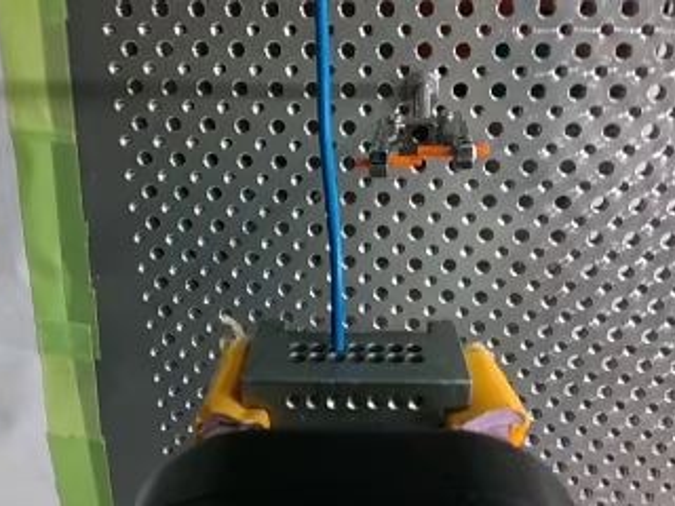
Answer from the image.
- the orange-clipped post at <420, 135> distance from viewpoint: 0.232 meters.
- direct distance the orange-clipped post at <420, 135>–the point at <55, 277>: 0.285 meters.
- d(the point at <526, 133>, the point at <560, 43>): 0.047 meters.
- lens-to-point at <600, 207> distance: 0.356 meters.
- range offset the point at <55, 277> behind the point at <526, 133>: 0.070 meters.
